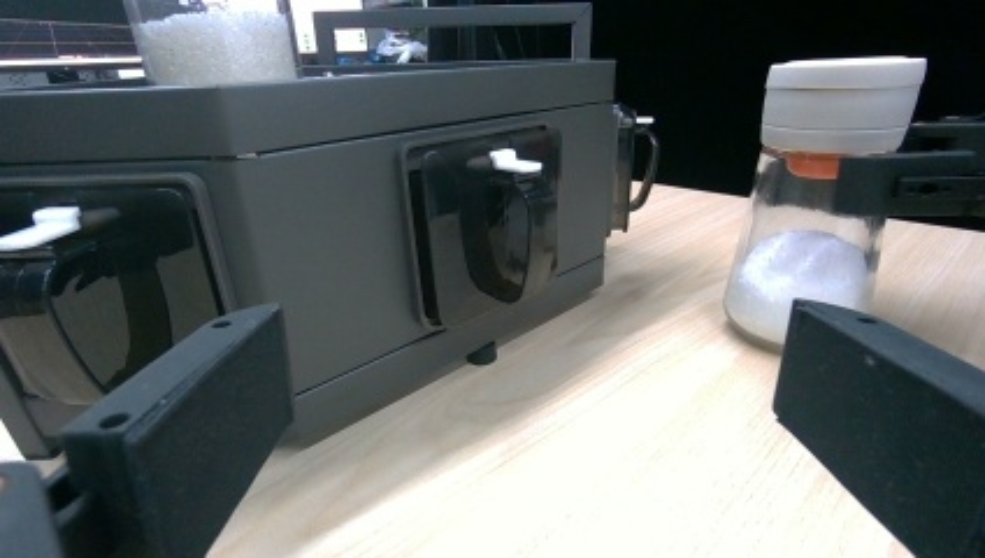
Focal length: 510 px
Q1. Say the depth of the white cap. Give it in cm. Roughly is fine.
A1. 19 cm from the camera.

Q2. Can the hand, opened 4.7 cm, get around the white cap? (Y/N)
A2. Y

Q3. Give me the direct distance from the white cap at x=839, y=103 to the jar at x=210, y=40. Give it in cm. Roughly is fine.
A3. 24 cm or so.

